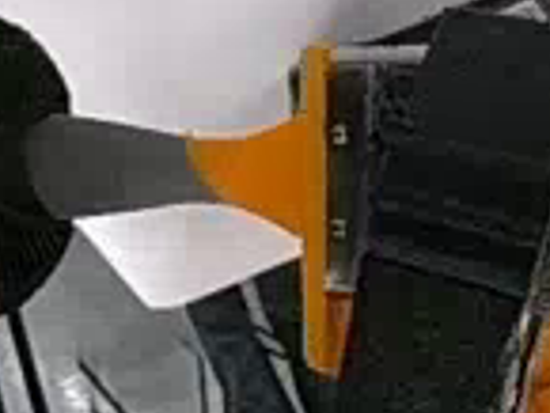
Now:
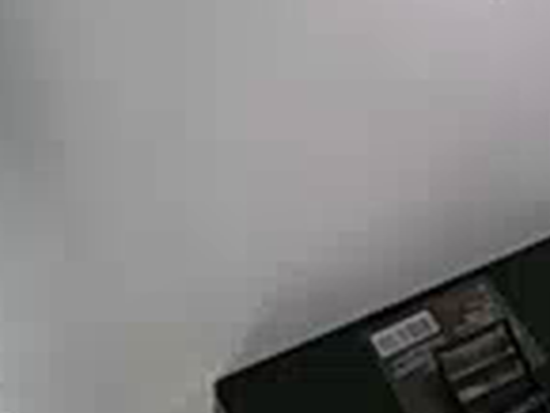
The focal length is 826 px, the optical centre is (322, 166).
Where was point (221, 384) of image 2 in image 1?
[298, 74]
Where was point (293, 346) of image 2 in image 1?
[378, 35]
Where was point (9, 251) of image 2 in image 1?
out of view
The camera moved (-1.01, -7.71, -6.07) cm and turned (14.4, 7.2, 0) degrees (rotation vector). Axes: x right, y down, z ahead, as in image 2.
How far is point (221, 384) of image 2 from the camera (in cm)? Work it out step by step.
In image 1: (298, 74)
Lens distortion: small
Without the rotation = (298, 74) rotated by (-14.4, -7.2, 0) degrees = (192, 283)
Disparity in y = 283 - 384 = -101 px
Pixels from centre = 283 - 166 = 117 px
Depth = (focal length * move down - pixels from centre * move ahead) / disparity = (826 * (-7.71) - 117 * (-6.07)) / (-101) = (-6368.46 - (-710.19)) / (-101) = -5658.27 / (-101) = 56.0 cm
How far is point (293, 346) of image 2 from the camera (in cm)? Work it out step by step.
In image 1: (378, 35)
Lens distortion: small
Without the rotation = (378, 35) rotated by (-14.4, -7.2, 0) degrees = (273, 244)
Disparity in y = 244 - 346 = -102 px
Pixels from centre = 244 - 166 = 78 px
Depth = (focal length * move down - pixels from centre * move ahead) / disparity = (826 * (-7.71) - 78 * (-6.07)) / (-102) = (-6368.46 - (-473.46)) / (-102) = -5895 / (-102) = 57.8 cm
